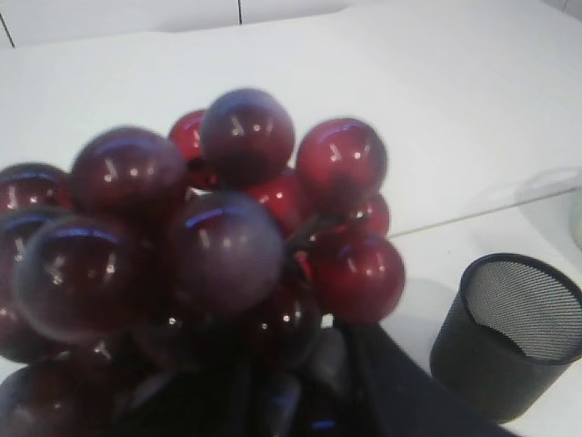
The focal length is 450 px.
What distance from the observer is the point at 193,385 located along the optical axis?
0.07 m

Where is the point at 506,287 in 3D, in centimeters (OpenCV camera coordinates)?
(15.4, 6.0, 32.3)

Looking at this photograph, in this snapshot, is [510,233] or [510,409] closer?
[510,409]

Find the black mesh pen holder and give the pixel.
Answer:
(509, 337)

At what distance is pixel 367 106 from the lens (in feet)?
2.05

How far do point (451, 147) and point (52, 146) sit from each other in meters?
0.50

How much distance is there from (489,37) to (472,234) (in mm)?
472

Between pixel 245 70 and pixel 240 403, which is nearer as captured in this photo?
pixel 240 403

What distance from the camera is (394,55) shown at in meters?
0.73

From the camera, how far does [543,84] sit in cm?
66.3

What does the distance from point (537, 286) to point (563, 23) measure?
708mm

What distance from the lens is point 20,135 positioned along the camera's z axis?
582 millimetres

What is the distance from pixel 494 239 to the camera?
17.80 inches

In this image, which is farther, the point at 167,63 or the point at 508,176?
the point at 167,63

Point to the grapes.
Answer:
(209,246)

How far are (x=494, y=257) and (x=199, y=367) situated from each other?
10.98 inches

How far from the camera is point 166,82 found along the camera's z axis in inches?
26.46

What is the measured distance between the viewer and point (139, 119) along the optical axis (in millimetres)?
605

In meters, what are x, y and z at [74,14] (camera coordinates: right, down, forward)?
(-0.367, -0.320, 0.763)
